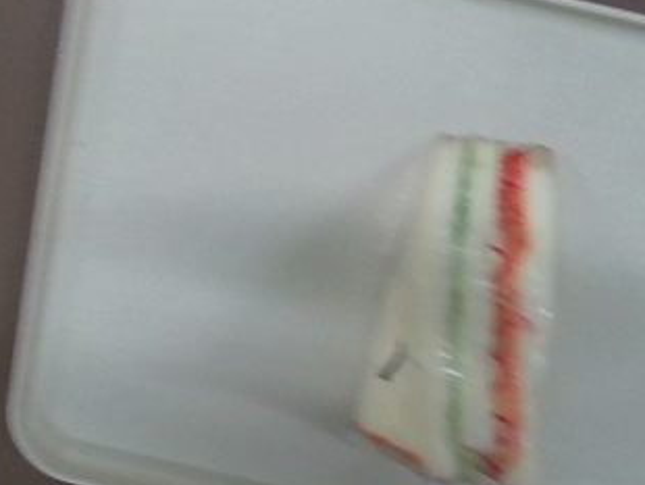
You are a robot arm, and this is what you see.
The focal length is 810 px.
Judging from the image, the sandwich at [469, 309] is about 16 cm long.
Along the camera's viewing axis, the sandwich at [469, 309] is 36 cm out.
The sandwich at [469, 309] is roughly 7 cm across.
